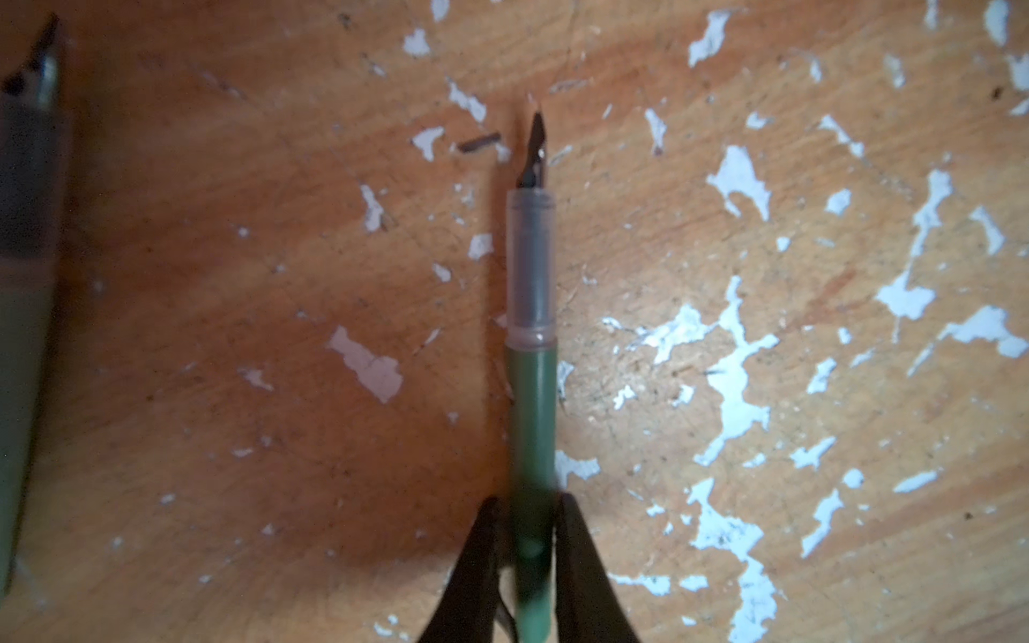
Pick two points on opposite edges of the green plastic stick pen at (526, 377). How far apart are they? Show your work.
Actual size ≈ 1.0 cm
Opposite edges: (508, 377), (556, 377)
Size in the image = 556 - 508 = 48 px
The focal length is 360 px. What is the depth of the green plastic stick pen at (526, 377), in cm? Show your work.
Depth = focal length · actual size / size in the image = 360 · 1.0 / 48 = 7.5 cm
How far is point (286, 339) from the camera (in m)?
0.081
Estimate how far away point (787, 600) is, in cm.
11.7
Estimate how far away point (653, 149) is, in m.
0.082
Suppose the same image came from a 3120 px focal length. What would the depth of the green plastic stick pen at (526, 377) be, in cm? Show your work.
Depth = focal length · actual size / size in the image = 3120 · 1.0 / 48 = 65.0 cm
